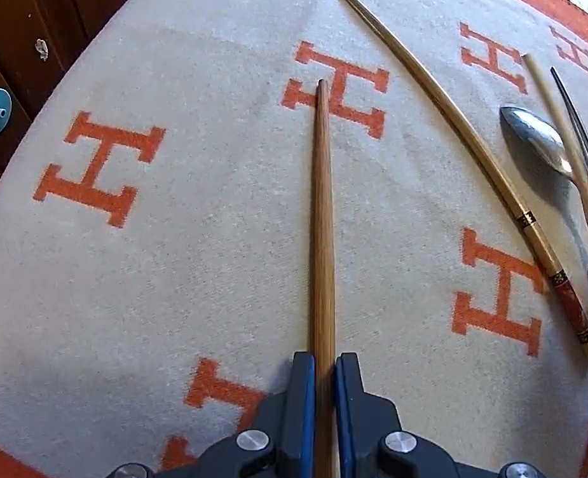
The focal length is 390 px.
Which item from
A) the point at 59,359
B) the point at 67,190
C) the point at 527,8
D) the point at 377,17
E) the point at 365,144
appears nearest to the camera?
the point at 59,359

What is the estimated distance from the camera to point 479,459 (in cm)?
11.9

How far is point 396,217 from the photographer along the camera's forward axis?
0.149 m

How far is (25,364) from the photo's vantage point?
0.113 m

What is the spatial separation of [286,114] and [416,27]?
0.351 ft

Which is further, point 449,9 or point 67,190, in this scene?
point 449,9

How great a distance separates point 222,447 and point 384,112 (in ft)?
0.488

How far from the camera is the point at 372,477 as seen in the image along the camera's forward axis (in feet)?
0.224

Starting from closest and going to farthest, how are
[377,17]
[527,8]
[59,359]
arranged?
[59,359] → [377,17] → [527,8]

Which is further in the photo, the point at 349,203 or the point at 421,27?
the point at 421,27

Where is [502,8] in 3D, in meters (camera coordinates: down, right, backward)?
(-0.176, 0.151, -0.225)

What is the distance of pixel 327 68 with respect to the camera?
0.565 feet

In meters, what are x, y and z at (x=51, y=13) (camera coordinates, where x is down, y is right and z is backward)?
(-0.193, -0.206, -0.241)

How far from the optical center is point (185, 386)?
119mm

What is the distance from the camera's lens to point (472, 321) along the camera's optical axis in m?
0.138

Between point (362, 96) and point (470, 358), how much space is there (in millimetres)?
122

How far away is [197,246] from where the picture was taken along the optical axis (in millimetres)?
136

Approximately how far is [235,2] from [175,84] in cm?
6.9

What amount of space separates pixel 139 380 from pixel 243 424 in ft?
0.124

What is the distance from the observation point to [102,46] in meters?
0.165

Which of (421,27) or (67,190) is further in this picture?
(421,27)

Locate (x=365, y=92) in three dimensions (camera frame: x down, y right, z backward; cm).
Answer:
(-6.8, 3.2, -17.0)

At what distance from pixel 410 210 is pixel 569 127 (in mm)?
139
